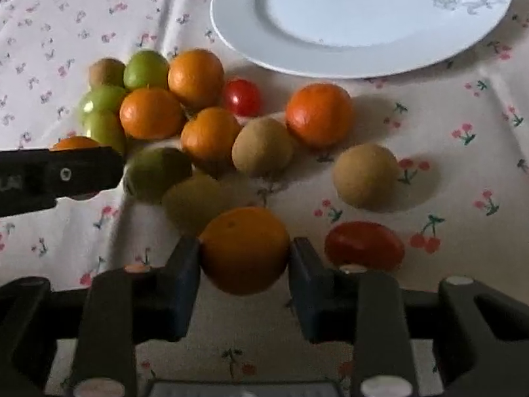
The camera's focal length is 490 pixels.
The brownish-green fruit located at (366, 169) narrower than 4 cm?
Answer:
Yes.
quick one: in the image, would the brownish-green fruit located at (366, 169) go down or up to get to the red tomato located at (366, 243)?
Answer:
Down.
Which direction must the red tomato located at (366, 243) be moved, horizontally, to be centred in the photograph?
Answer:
Left.
